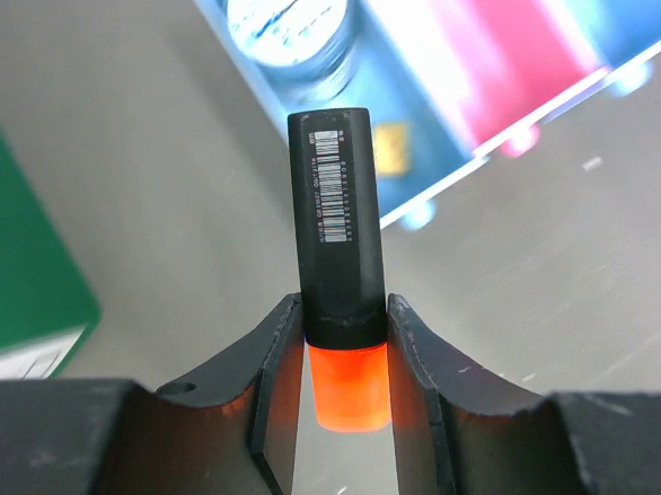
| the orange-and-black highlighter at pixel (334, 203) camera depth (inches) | 5.1 |
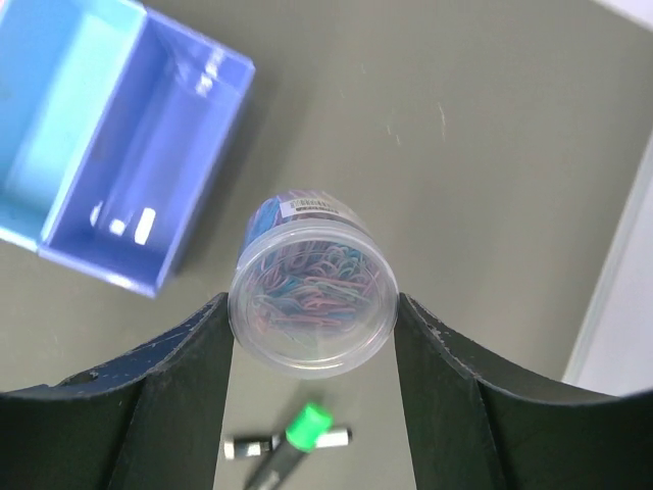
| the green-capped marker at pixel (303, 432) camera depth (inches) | 12.9 |
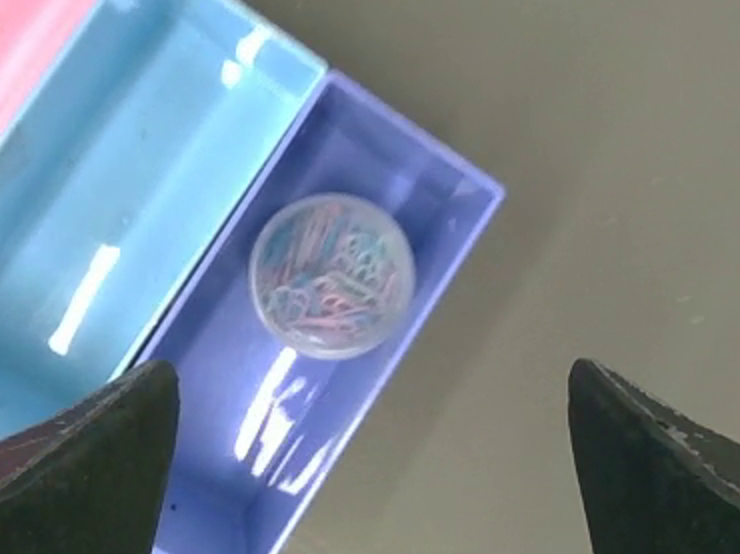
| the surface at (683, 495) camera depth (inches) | 3.7 |
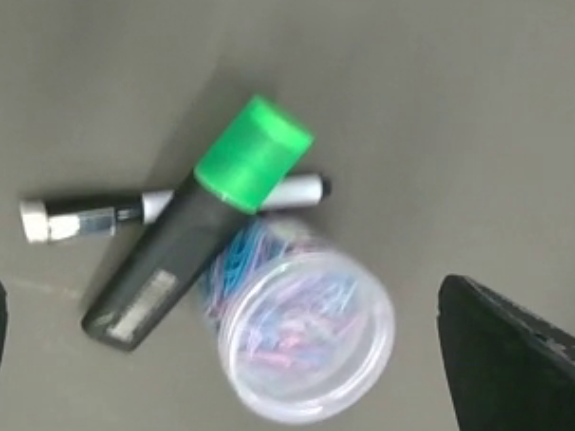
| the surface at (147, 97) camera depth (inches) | 9.9 |
